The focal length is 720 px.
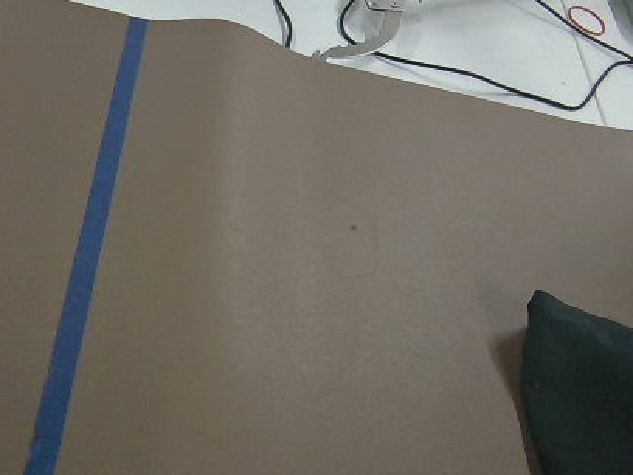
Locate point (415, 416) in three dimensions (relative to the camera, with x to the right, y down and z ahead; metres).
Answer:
(0.041, 0.074, 0.305)

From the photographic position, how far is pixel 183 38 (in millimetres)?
391

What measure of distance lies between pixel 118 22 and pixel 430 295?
0.219 m

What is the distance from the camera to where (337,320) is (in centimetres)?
31.9

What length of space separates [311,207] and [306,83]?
88 millimetres

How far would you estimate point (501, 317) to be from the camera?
1.151 feet

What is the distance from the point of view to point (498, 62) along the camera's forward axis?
666 mm

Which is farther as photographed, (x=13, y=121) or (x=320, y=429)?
(x=13, y=121)

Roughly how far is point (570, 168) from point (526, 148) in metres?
0.028

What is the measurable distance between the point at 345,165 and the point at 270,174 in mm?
43

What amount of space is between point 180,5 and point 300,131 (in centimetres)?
25.4

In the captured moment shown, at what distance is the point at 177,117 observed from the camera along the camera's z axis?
357 millimetres

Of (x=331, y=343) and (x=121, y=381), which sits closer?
(x=121, y=381)

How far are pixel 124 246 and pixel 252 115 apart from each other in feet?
0.354

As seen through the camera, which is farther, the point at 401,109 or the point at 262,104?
the point at 401,109

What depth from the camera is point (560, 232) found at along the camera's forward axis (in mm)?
399

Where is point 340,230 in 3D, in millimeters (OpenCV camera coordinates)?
(11, -3, 349)

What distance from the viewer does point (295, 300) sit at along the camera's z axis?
31.8 cm

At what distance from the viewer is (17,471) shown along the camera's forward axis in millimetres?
241

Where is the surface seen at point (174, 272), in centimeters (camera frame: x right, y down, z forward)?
(-6.1, 1.5, 30.6)

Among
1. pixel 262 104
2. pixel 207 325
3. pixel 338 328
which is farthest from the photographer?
pixel 262 104

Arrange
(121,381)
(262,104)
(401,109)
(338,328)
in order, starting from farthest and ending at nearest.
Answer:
1. (401,109)
2. (262,104)
3. (338,328)
4. (121,381)

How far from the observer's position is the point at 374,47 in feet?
1.933
